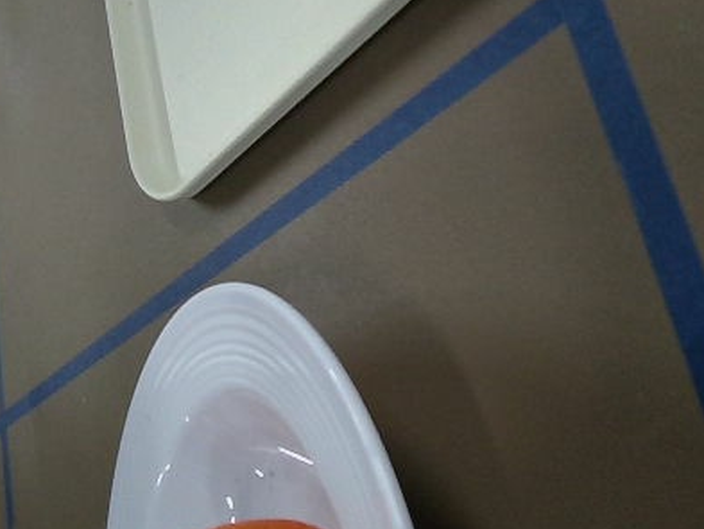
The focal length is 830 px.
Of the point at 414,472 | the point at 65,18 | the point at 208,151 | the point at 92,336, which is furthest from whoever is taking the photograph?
the point at 65,18

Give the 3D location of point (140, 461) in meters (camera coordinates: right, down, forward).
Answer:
(-0.073, 0.068, 0.278)

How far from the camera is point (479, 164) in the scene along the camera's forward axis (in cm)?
22.3

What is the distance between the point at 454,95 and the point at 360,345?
7.7cm

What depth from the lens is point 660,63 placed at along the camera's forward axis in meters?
0.19

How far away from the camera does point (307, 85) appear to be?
26.3 centimetres

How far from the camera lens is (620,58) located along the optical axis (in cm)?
19.6

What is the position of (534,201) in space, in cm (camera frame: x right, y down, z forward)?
(4.5, -1.5, 21.0)

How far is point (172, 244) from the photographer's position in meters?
0.34

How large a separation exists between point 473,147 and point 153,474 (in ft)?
0.49

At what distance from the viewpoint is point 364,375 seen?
24.8 centimetres

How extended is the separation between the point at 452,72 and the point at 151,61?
169 millimetres

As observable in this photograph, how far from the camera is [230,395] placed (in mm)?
237

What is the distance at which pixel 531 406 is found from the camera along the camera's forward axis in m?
0.20

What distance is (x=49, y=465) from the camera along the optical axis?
0.41m

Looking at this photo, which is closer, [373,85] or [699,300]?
[699,300]

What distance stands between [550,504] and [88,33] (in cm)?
32.8

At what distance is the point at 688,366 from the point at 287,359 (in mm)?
89

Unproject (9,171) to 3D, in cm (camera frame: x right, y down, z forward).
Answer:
(-20.6, -5.6, 48.6)

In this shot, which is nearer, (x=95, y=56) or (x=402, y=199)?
(x=402, y=199)

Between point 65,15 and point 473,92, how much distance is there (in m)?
0.29

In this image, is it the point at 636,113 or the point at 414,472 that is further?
the point at 414,472

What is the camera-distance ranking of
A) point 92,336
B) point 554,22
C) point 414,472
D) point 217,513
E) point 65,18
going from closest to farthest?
point 554,22 < point 414,472 < point 217,513 < point 92,336 < point 65,18
